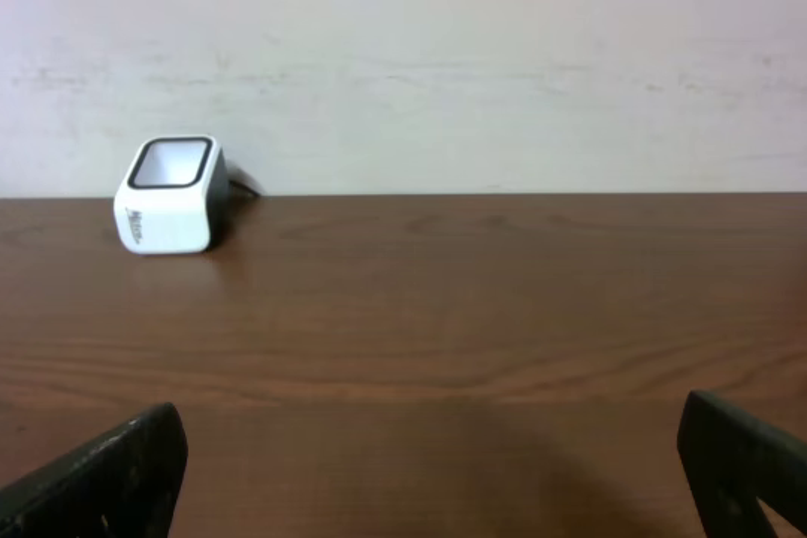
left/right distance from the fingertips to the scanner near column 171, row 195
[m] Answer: left: 0.242m
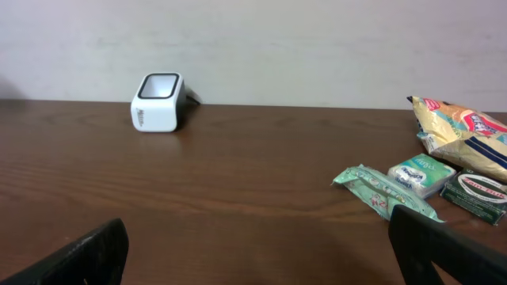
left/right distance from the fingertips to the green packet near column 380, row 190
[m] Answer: right: 0.151m
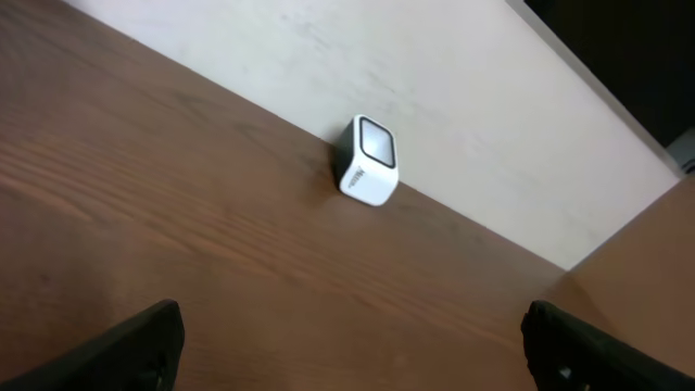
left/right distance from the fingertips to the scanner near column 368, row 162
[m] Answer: right: 0.027m
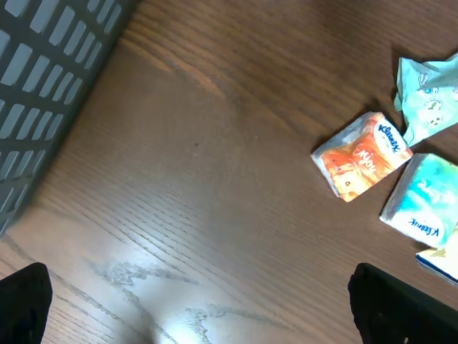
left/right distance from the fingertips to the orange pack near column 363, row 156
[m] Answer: right: 0.148m
